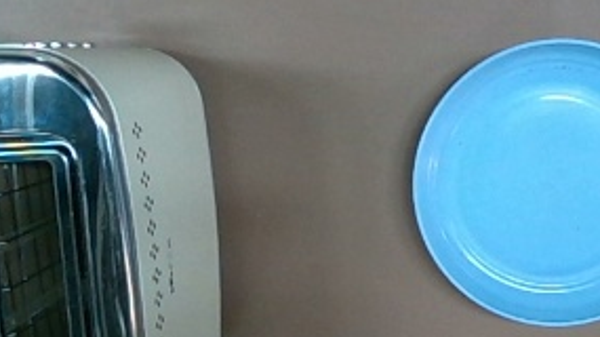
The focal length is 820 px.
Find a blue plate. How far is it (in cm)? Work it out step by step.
Location: (561, 159)
Edges: (558, 41), (558, 325)
Span in pixels = 325 - 41 = 284 px
Physical span ≈ 19.9 cm
Distance = focal length · physical span / span in pixels = 820 · 19.9 / 284 = 57.5 cm
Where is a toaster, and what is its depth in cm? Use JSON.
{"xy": [70, 144], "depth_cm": 39.8}
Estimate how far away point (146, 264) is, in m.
0.428
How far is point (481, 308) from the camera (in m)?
0.595
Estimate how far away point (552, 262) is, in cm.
58.0
